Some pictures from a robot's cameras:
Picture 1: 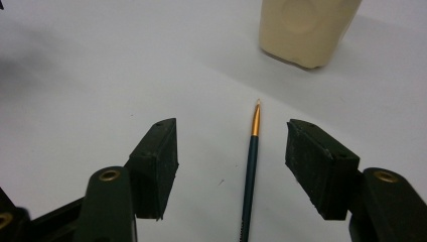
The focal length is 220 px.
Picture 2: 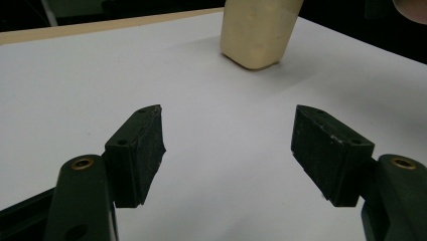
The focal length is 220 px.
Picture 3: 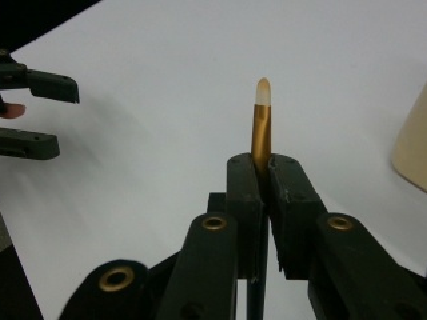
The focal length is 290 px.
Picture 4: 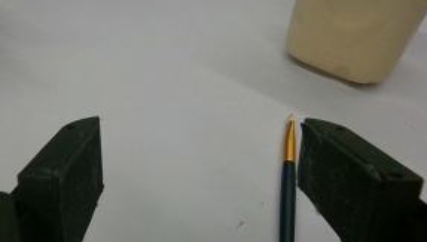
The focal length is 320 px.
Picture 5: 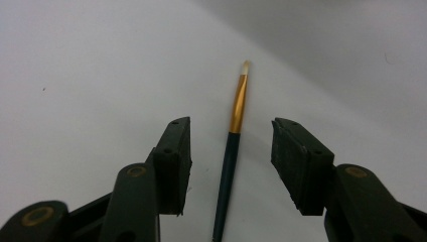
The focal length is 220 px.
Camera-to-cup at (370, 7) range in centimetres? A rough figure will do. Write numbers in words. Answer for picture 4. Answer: Twenty-two centimetres
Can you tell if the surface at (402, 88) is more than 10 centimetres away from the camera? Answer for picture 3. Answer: Yes
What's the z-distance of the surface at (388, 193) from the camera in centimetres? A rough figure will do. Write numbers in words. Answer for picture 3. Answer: Twenty-one centimetres
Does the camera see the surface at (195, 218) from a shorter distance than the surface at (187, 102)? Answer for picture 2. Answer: Yes
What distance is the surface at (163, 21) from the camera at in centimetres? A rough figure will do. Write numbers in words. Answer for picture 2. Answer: Forty-seven centimetres
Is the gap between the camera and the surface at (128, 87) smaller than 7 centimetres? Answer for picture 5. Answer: No
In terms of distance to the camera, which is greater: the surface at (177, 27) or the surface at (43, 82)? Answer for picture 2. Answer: The surface at (177, 27)
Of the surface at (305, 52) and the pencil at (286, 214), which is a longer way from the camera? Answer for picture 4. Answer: The surface at (305, 52)
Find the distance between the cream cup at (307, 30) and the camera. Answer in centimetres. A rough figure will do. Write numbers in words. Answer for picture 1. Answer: Twenty centimetres
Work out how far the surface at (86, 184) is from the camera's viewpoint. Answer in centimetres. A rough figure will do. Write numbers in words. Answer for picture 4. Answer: Eight centimetres
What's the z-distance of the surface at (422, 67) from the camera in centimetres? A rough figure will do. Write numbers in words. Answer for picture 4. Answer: Twenty-nine centimetres
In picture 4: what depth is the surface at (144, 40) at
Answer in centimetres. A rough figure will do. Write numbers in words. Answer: Twenty-nine centimetres
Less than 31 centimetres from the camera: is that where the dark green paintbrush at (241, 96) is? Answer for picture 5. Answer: Yes
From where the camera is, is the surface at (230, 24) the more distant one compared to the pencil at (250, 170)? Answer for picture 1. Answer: Yes
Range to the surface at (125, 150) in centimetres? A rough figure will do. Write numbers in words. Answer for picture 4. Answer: Twenty centimetres
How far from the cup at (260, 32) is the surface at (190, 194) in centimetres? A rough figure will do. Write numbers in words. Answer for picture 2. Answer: Twenty-one centimetres
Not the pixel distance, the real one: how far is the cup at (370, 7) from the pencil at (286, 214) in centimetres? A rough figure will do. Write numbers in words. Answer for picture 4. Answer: Fourteen centimetres
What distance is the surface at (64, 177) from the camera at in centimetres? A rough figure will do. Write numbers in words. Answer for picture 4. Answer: Seven centimetres
